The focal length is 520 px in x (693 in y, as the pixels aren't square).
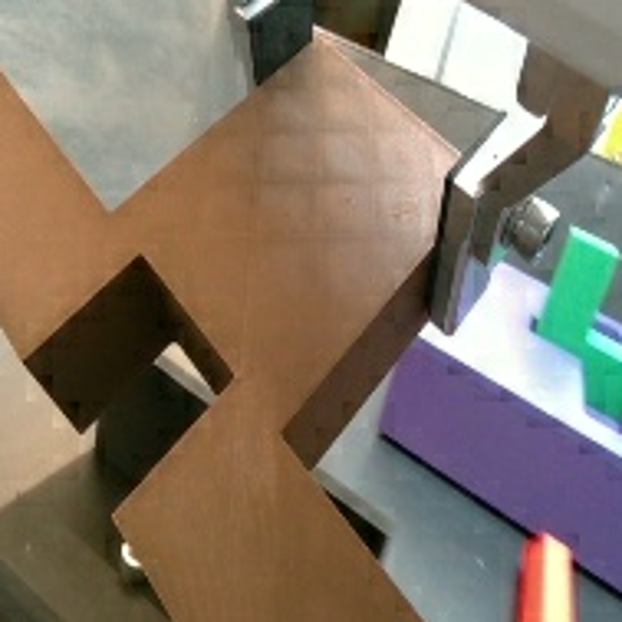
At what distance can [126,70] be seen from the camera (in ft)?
1.45

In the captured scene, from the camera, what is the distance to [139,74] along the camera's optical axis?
0.46 metres

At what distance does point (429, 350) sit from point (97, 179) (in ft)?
0.86

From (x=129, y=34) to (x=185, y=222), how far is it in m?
0.39

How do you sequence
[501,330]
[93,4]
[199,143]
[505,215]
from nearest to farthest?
[505,215] < [199,143] < [501,330] < [93,4]

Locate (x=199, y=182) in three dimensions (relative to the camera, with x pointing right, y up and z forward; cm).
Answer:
(-2.8, 2.4, 13.2)

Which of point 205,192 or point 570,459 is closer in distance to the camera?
point 205,192

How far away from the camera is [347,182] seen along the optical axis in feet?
0.43

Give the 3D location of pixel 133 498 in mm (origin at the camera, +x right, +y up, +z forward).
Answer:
(-33, -27, 98)

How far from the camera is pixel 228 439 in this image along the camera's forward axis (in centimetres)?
10.2

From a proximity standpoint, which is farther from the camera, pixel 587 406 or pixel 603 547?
pixel 587 406

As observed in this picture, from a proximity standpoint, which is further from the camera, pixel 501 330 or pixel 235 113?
pixel 501 330

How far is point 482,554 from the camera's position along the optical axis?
0.809ft

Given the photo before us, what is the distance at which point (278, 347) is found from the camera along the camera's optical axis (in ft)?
0.37

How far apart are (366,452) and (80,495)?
146mm

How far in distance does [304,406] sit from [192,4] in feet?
1.72

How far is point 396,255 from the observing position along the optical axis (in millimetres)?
122

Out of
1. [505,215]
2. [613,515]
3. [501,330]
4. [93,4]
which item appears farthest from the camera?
[93,4]

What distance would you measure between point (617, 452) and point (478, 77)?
0.69 m

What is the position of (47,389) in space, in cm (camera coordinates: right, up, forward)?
(-6.2, -1.4, 12.2)

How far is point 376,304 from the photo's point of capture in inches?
4.56

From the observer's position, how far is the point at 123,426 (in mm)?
202

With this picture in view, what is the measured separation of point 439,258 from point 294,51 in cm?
6.7
